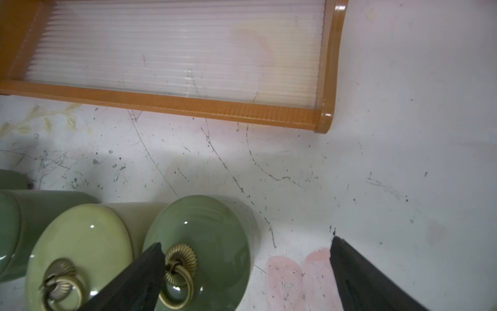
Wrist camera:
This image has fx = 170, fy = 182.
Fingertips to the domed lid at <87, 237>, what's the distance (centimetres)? about 10.4cm
